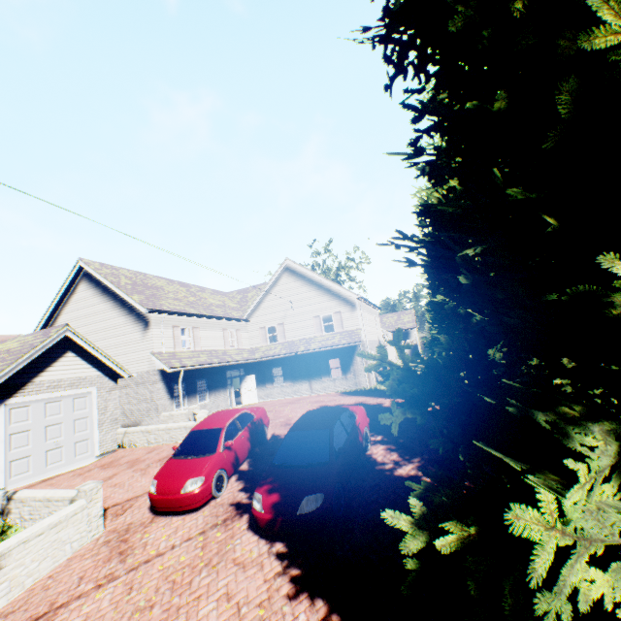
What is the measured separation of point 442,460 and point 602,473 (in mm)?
7434

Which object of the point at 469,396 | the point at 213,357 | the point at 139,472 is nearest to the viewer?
the point at 469,396

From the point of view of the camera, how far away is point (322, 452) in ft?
24.8

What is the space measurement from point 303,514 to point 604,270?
20.8 feet

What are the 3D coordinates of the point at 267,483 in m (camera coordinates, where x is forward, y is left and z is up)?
(7.16, 1.00, -4.00)

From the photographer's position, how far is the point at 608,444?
188 cm

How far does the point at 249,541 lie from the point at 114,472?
307 inches

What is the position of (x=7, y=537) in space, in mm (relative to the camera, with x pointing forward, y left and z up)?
(8695, 8492, -6345)

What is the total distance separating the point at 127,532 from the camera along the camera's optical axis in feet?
26.5

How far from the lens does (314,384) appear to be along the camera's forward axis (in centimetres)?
2459

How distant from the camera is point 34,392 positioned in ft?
39.8

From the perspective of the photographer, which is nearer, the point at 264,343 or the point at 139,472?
the point at 139,472

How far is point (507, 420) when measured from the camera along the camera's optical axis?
3238 mm

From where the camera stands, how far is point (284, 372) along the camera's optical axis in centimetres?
2561

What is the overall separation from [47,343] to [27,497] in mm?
5798

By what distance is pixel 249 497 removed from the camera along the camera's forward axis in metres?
8.44

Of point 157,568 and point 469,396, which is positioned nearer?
point 469,396

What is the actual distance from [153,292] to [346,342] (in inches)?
544

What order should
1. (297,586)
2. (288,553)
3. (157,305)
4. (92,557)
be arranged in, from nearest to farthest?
1. (297,586)
2. (288,553)
3. (92,557)
4. (157,305)

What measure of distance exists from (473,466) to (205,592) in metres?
5.42

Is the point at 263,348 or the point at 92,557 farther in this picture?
the point at 263,348

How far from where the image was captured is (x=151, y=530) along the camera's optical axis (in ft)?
26.0

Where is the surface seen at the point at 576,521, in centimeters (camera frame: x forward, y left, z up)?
(157, -135, -107)
